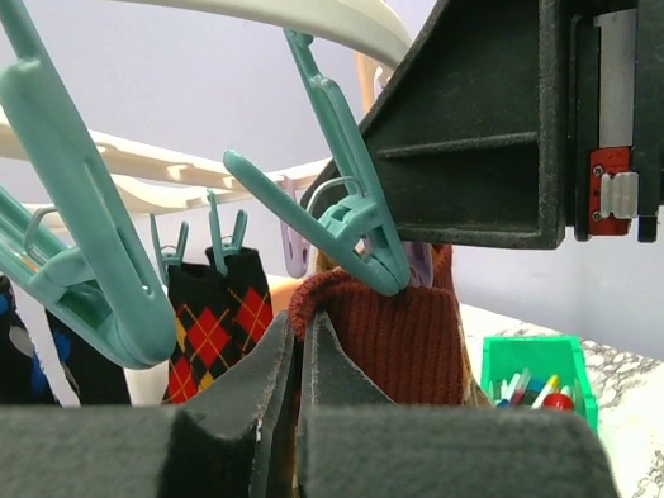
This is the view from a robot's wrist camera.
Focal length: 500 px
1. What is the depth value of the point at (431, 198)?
~133 millimeters
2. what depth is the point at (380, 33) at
~121 millimeters
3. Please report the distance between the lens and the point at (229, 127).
~725 millimeters
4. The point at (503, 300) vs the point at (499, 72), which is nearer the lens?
The point at (499, 72)
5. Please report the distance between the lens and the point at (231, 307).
~420 millimeters
